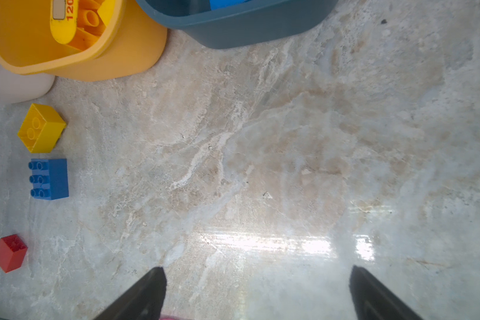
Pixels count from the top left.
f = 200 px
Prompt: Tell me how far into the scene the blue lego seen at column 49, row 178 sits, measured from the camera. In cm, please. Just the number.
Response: 24.3

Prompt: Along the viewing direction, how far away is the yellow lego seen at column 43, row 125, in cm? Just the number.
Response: 23.8

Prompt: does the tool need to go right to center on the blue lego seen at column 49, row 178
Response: No.

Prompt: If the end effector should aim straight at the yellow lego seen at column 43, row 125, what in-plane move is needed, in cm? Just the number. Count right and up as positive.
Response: (-25.7, 2.2)

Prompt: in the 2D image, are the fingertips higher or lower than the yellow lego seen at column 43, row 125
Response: Lower.

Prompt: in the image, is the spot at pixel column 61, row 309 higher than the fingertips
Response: No.

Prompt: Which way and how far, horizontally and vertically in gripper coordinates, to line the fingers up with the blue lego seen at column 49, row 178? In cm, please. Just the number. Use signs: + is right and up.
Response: (-25.5, -3.5)

